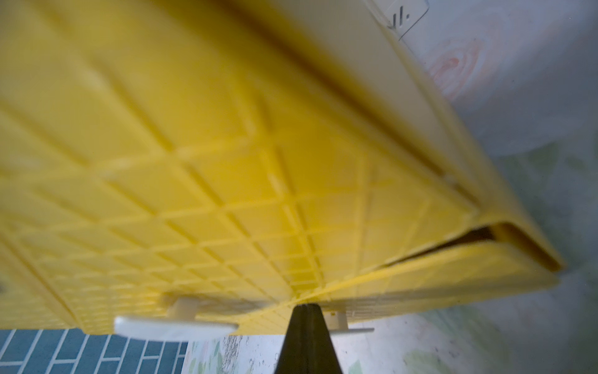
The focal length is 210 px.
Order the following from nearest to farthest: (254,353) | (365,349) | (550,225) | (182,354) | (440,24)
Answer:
(550,225) → (365,349) → (440,24) → (254,353) → (182,354)

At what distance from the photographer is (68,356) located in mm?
477

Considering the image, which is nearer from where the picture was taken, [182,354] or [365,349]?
[365,349]

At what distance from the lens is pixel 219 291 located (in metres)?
0.08

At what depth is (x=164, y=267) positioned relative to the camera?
63 millimetres

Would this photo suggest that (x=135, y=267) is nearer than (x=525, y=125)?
Yes

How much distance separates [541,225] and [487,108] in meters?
0.07

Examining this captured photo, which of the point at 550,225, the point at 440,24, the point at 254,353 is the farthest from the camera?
the point at 254,353

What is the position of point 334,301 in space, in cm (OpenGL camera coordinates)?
(1.4, -4.4, -9.2)

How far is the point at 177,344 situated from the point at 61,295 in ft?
2.21

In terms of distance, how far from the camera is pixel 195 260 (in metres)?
0.06

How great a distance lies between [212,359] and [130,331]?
39.3cm

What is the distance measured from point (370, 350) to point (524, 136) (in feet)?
0.45

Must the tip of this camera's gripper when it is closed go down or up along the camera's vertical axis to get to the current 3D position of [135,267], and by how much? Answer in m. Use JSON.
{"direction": "up", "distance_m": 0.030}

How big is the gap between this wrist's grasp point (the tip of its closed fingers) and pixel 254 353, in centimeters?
20.8

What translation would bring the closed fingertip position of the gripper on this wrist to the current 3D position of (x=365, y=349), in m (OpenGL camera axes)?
(0.040, -0.042, -0.040)

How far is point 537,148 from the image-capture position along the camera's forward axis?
0.10 meters

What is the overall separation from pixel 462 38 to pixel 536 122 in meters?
0.08

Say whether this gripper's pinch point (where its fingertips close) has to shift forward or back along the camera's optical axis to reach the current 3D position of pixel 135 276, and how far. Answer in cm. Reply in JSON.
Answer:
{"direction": "back", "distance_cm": 2.7}

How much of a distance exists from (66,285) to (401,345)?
0.15 metres

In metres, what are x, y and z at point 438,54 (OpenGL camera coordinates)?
(0.100, 0.096, -0.154)

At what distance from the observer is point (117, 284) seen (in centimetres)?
7.3

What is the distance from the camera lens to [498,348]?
89 mm

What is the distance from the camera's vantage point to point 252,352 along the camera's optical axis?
10.03 inches

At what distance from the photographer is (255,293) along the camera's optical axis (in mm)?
85

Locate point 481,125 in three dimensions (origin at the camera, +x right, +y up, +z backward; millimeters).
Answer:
(101, 36, -118)
